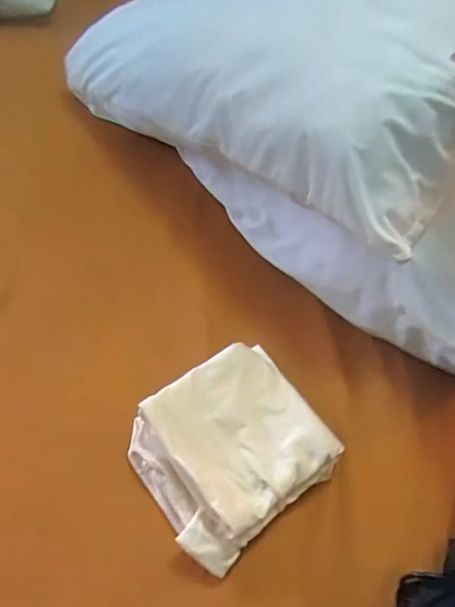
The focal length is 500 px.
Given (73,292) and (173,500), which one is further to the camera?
(73,292)

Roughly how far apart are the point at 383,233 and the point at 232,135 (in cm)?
22.3

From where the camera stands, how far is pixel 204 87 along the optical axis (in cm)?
73.6

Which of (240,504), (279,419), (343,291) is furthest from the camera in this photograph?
(343,291)

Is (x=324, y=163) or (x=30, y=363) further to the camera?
(x=30, y=363)

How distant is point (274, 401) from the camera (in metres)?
0.61

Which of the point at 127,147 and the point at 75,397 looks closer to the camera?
the point at 75,397

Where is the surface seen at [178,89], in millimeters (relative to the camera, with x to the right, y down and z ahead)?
(-77, -328, 754)

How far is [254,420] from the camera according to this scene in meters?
0.60

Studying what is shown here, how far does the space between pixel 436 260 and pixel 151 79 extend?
488 millimetres

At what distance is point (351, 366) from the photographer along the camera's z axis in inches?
27.38

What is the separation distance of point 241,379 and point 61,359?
0.29 m

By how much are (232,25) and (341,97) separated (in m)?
0.24

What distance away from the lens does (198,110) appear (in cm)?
77.6

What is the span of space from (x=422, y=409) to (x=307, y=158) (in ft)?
1.20

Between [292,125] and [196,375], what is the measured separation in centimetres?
32.0

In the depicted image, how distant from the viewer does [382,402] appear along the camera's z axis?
2.258ft

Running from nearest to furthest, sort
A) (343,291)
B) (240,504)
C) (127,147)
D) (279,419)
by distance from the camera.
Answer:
(240,504), (279,419), (343,291), (127,147)

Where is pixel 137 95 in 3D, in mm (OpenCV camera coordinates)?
(-146, -336, 788)

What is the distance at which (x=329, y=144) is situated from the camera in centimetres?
54.3

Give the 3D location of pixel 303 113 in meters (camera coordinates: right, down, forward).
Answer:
(0.085, -0.219, 0.582)

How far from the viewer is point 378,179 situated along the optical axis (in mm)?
558

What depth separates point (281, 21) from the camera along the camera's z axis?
0.67 meters
